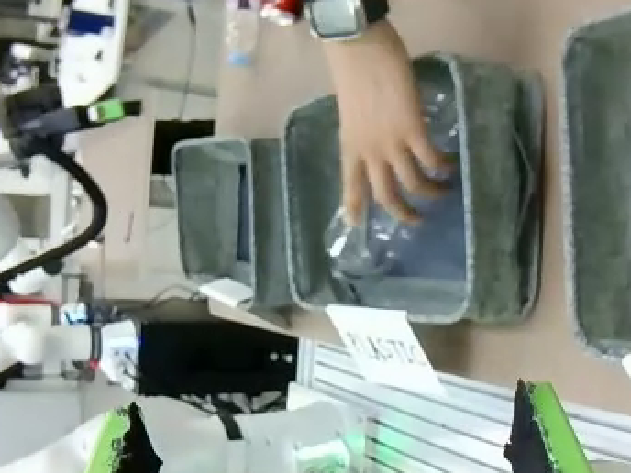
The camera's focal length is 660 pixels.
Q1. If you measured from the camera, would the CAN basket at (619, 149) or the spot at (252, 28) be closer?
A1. the CAN basket at (619, 149)

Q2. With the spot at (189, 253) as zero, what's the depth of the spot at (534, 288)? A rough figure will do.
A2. -20 in

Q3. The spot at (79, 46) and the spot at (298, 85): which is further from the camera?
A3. the spot at (79, 46)

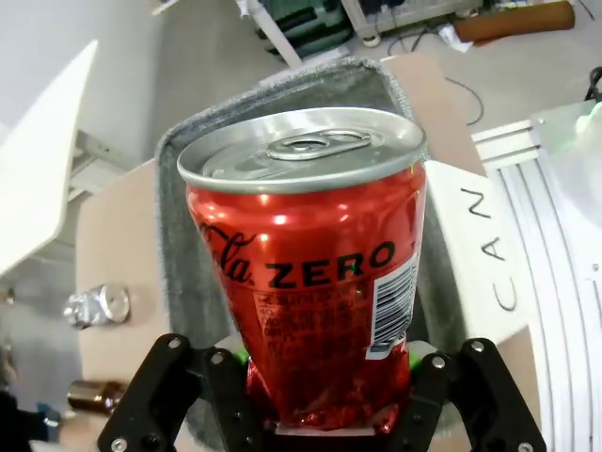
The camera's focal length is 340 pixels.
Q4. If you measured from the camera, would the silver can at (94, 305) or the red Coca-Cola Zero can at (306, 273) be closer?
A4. the red Coca-Cola Zero can

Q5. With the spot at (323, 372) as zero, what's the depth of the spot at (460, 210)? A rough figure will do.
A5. 5 in

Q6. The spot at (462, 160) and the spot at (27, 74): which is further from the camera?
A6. the spot at (27, 74)

